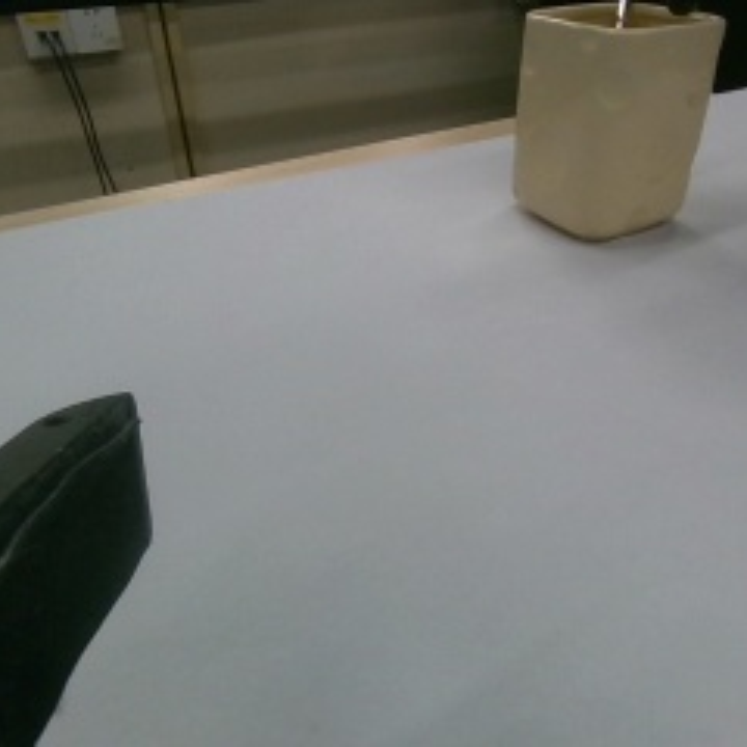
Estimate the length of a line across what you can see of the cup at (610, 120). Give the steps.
Real size ≈ 9.7 cm
Opposite edges: (516, 104), (697, 135)
Size in the image = √((697 − 516)² + (135 − 104)²) = 184 px
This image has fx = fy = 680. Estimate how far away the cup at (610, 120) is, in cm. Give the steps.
Depth = focal length × real size / size in the image = 680 × 9.7 / 184 = 35.8 cm
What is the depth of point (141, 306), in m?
0.326
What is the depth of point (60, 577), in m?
0.072
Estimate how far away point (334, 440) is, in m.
0.247
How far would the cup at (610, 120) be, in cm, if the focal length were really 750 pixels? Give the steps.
Depth = focal length × real size / size in the image = 750 × 9.7 / 184 = 39.5 cm
